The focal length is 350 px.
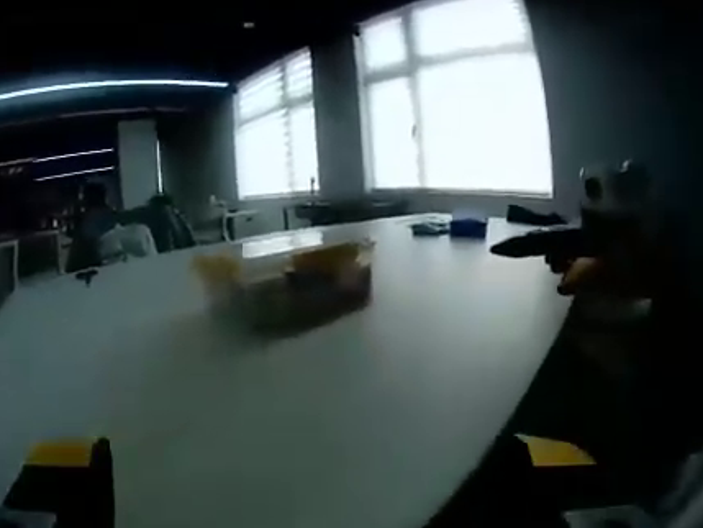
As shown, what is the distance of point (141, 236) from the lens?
1.320 metres

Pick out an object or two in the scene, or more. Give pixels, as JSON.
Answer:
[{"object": "windows", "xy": [453, 112]}]

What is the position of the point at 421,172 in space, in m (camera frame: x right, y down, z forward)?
(0.674, -0.859, 3.182)

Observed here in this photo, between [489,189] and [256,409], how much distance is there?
2.892m

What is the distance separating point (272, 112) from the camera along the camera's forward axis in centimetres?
430.6

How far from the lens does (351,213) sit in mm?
3621

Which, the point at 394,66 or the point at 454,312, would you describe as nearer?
the point at 454,312

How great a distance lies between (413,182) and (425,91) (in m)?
0.913

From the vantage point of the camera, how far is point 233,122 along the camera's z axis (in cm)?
474.4

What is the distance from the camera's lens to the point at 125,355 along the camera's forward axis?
1.112ft

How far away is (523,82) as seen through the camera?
2.303 m

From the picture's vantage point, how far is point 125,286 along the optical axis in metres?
0.682

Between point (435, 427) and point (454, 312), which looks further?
point (454, 312)

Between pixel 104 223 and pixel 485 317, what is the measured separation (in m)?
1.743

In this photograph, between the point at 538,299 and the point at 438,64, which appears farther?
the point at 438,64

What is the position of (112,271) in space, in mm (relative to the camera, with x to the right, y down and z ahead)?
(-716, 15, 871)

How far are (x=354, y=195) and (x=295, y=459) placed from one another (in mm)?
3571

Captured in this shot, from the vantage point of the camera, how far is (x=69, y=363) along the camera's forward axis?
0.304 metres
